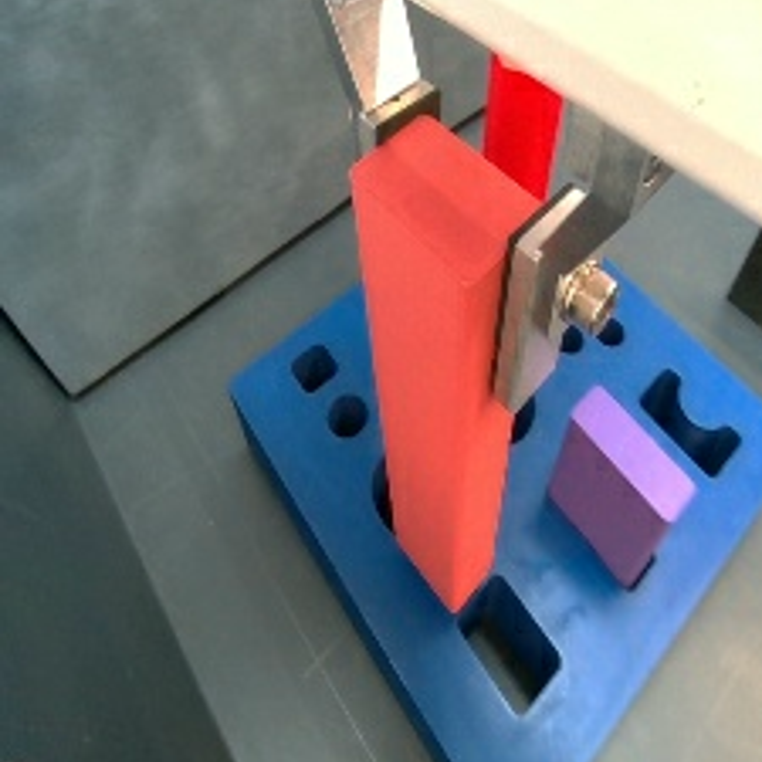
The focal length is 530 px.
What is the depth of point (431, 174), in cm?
13.3
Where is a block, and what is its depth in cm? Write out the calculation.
Pixel: (611, 482)
Opposite edges: (575, 523), (656, 442)
Span in the image = sqrt((656 - 575)^2 + (523 - 442)^2) = 115 px
True span ≈ 5.1 cm
Distance from the camera = focal length * true span / span in the image = 530 * 5.1 / 115 = 23.5 cm
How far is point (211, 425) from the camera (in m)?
0.347
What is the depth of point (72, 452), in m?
0.312
